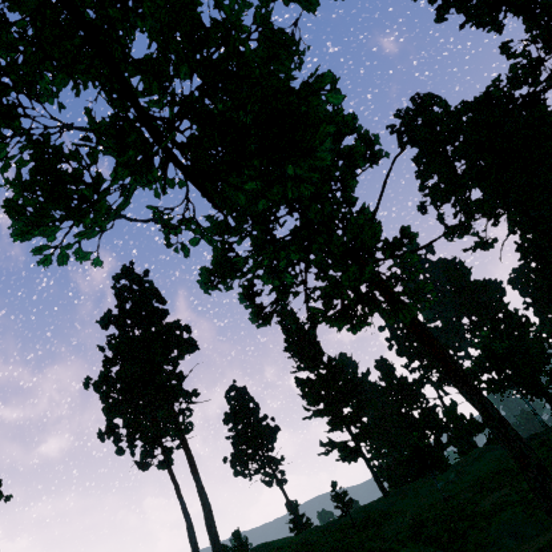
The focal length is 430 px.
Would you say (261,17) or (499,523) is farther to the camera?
(499,523)

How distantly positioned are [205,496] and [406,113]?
150 ft

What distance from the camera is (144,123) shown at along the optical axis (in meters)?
4.75

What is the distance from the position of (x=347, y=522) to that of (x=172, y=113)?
37.8 metres

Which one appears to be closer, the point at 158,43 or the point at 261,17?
the point at 158,43

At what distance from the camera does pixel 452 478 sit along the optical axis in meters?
37.5

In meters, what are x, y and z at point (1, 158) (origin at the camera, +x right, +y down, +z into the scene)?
(-2.56, -1.06, 3.95)

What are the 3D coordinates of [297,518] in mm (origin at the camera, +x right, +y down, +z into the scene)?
(2479, 29011, 47461)

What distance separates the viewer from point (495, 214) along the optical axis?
40403 millimetres

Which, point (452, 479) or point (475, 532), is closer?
point (475, 532)

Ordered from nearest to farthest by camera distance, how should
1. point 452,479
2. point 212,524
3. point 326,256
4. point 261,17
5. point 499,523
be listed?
point 261,17 < point 326,256 < point 499,523 < point 212,524 < point 452,479

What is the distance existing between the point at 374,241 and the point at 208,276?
5.71 metres

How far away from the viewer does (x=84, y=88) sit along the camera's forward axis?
5.79 metres

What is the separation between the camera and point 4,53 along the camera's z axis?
471cm

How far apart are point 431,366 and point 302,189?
66.8m

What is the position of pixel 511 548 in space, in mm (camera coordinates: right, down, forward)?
(9789, 11479, 17204)

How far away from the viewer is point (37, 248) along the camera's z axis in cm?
363

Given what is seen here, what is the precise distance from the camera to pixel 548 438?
3081cm

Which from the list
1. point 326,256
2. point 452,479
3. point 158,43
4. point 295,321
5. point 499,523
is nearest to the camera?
point 158,43

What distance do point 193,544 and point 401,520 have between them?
2281 cm

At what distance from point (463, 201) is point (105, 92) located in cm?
4568

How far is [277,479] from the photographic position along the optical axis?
164 ft

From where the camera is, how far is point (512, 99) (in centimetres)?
3569
